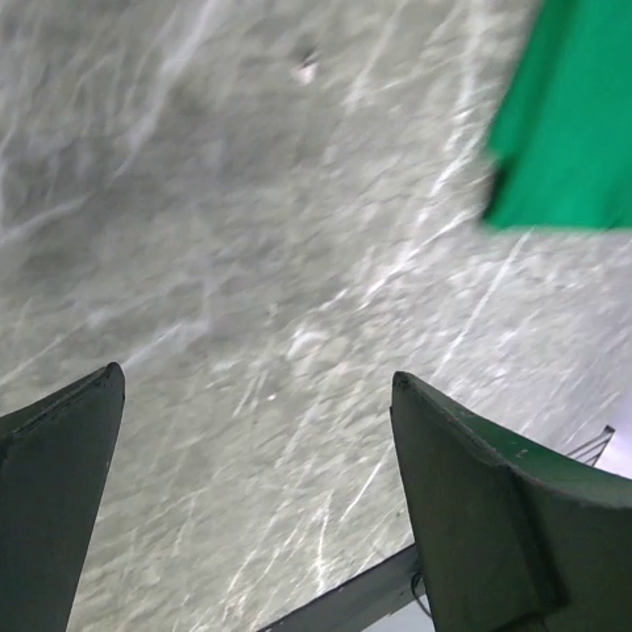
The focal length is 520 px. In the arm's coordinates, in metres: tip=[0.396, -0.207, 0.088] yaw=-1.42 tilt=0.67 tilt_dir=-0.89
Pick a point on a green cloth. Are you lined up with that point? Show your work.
Green cloth: pixel (595, 137)
Where the gripper would land, going straight down: (156, 280)
Offset right in the image ≈ 0.256 m
Offset up in the image ≈ 0.029 m
Image right, in the arm's axes = (cos(yaw), sin(yaw)) = (cos(-1.42), sin(-1.42)) = (0.150, -0.989)
Image up, in the arm's axes = (-sin(yaw), cos(yaw)) = (0.989, 0.150)
Move = offset right × image right + offset up × image up = 0.256 × (0.150, -0.989) + 0.029 × (0.989, 0.150) = (0.067, -0.249) m
Target = tip + move = (0.396, -0.207) + (0.067, -0.249) = (0.463, -0.456) m
Distance to move = √(0.067² + (-0.249)²) = 0.258 m
Lined up (within 0.02 m)? 0.258 ≥ 0.02, so no
